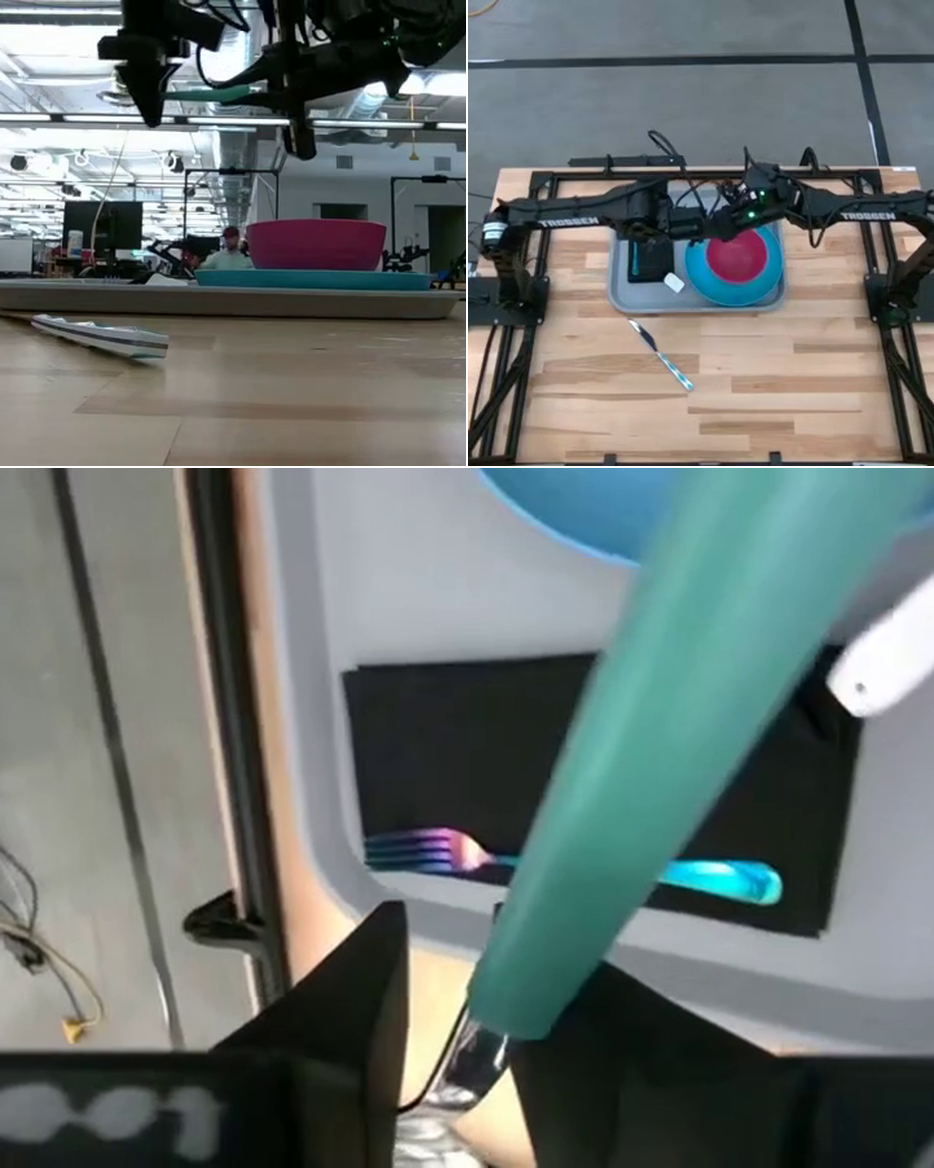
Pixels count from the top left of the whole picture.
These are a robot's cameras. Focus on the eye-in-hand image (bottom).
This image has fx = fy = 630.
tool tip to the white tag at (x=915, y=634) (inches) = 8.3
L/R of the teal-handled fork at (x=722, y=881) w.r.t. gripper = right
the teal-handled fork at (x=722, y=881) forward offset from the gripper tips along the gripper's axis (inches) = 6.1
